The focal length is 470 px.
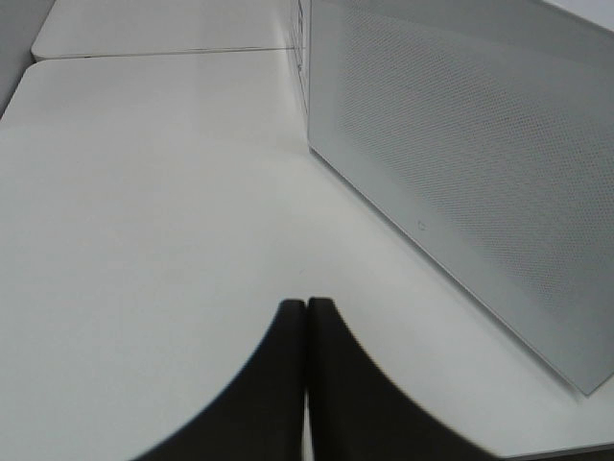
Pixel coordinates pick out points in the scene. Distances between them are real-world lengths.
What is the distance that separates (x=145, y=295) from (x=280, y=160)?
0.687ft

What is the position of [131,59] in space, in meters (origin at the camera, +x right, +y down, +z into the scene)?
(-0.249, -0.217, 0.687)

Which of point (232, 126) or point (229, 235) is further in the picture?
point (232, 126)

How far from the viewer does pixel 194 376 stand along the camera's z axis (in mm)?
366

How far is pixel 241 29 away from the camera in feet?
2.46

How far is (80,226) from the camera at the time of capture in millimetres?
471

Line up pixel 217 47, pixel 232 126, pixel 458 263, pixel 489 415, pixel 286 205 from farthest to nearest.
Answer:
pixel 217 47, pixel 232 126, pixel 286 205, pixel 458 263, pixel 489 415

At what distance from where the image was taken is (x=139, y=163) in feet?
1.75

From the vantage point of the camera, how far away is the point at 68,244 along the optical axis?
0.46 m

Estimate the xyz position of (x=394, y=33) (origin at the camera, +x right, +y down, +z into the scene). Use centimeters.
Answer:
(6.8, -13.3, 36.0)

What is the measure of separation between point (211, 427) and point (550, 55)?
27.9cm

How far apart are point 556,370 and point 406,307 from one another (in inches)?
4.69

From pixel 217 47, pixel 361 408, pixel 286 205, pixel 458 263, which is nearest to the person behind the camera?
pixel 361 408

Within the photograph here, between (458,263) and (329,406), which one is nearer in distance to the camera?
(329,406)

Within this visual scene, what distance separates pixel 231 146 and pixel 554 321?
372mm

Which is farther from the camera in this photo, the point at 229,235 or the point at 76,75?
the point at 76,75

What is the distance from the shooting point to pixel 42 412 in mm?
348

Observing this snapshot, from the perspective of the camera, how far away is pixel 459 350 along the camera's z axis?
381 mm

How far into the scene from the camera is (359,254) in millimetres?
446

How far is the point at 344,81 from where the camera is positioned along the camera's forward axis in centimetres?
43.7

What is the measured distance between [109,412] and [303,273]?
186 mm

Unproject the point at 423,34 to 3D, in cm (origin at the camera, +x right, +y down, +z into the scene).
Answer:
(8.4, -12.4, 33.8)

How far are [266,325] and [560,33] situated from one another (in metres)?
0.29
